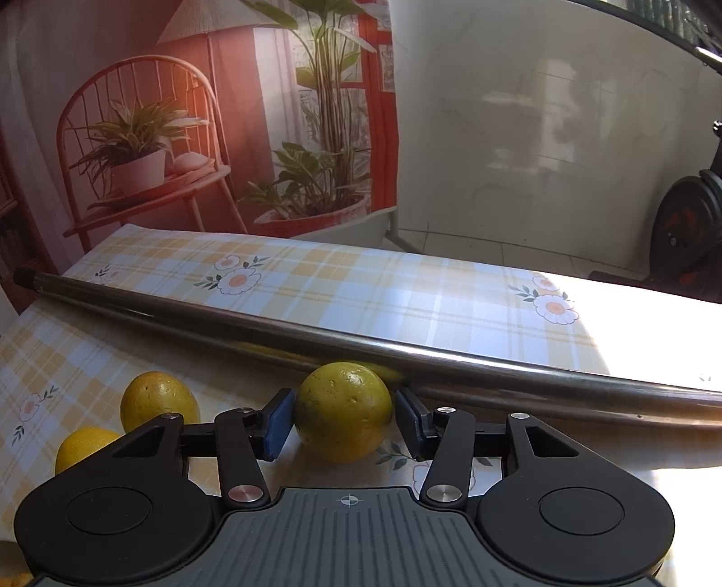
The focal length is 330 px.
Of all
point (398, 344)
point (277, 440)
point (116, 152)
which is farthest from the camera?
point (116, 152)

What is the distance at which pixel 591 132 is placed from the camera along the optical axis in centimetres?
78.9

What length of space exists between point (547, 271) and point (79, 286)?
130.1 cm

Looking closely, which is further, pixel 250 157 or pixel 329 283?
pixel 250 157

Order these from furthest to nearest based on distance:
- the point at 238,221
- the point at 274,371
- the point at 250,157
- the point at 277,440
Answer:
the point at 238,221 > the point at 250,157 > the point at 274,371 > the point at 277,440

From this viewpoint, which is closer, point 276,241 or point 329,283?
point 329,283

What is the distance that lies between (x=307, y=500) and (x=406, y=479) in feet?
0.35

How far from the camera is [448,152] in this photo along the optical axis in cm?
103.4

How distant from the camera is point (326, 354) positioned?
7.27 inches

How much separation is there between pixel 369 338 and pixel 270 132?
0.76 meters

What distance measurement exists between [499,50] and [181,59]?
36.48 inches

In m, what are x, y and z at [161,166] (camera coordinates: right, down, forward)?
(-0.432, -0.351, 0.651)

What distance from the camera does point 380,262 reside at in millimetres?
294

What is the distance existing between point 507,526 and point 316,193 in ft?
3.05

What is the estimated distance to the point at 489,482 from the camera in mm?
140

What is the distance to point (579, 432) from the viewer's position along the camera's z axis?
14.8 centimetres

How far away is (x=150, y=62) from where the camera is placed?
1.605ft

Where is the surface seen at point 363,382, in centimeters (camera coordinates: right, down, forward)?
(0.7, 2.6, 12.8)

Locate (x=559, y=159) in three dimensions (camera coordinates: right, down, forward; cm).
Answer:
(74.5, -54.5, 90.5)

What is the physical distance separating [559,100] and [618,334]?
1.04 meters

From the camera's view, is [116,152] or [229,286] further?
[116,152]

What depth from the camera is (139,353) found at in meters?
0.23

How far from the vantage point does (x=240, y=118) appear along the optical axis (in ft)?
2.24
